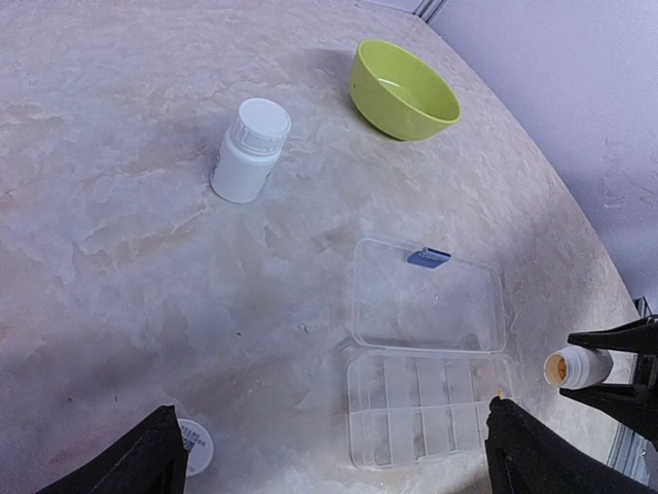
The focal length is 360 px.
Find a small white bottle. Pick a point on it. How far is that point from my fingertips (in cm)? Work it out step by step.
Where the fingertips would meet: pixel (334, 427), depth ≈ 9.4 cm
Small white bottle: pixel (257, 134), depth ≈ 16.8 cm
Forward = object depth - fingertip depth = 16.8 - 9.4 = 7.4 cm
Right of the fingertips ≈ -3.6 cm
Down from the fingertips ≈ -10.6 cm
Total distance = sqrt(forward^2 + right^2 + down^2) = sqrt(7.4^2 + (-3.6)^2 + (-10.6)^2) = 13.4 cm
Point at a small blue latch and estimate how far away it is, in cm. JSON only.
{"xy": [428, 257], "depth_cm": 24.1}
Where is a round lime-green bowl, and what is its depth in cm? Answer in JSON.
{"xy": [396, 79], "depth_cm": 34.3}
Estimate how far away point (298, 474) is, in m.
0.15
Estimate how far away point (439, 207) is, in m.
0.30
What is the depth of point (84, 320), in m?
0.14
